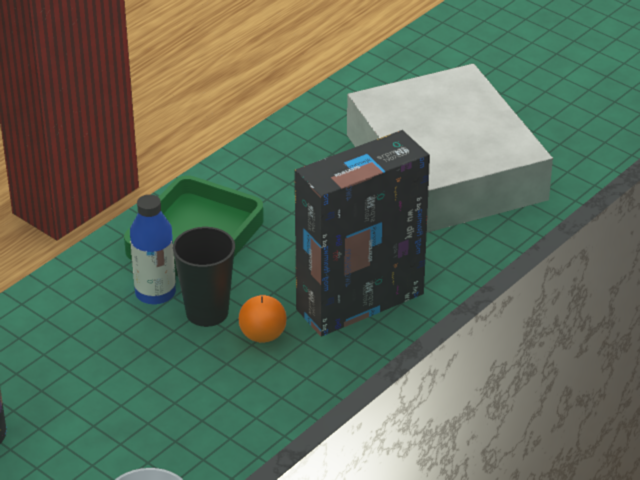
Input: If I'm looking through this camera, how far away is the spot at 170,202 in centimeters? Tell me briefly.
Output: It's roughly 265 centimeters from the lens.
Input: The box near 361,231 or the spot at 589,49: which one is nearer the camera? Tell me briefly.
Output: That's the box near 361,231.
Input: I'd like the distance from the camera to the cup near 205,273. Measure in centimeters. Tell me briefly.
Output: Its depth is about 240 centimeters.
Input: Report the point-to-point distance between the box near 361,231 and the bottle near 152,252. Measure in centimeters. Tell me briefly.
Output: Estimated: 27 centimeters.
Input: Find the distance between the bottle near 152,252 and the camera. Measure in centimeters. Tell me briefly.
Output: Looks like 245 centimeters.
